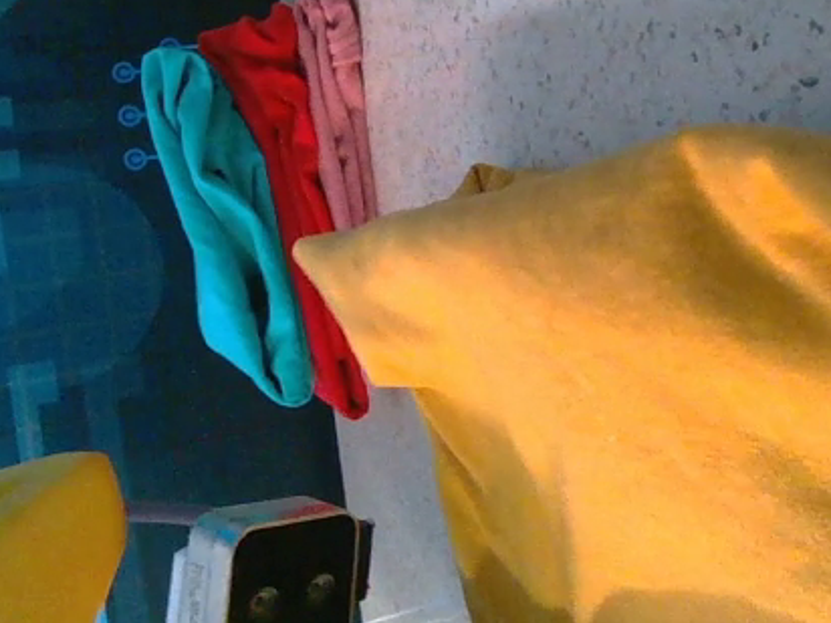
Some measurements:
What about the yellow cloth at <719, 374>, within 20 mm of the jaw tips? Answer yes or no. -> no
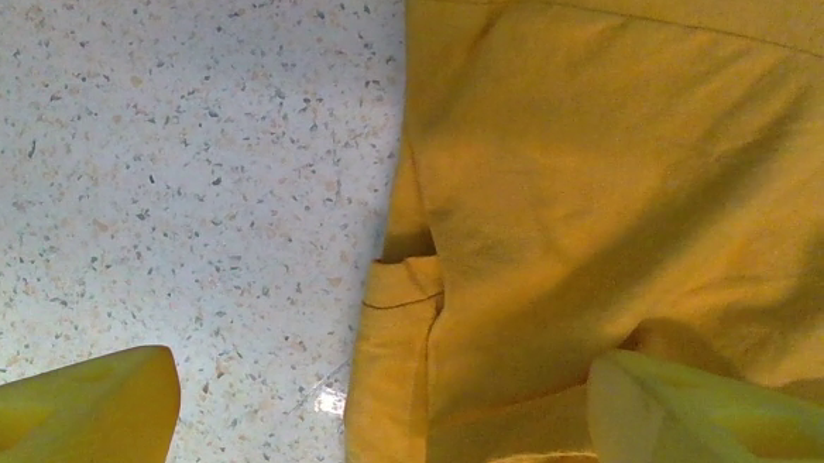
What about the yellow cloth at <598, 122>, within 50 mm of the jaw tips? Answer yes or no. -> no
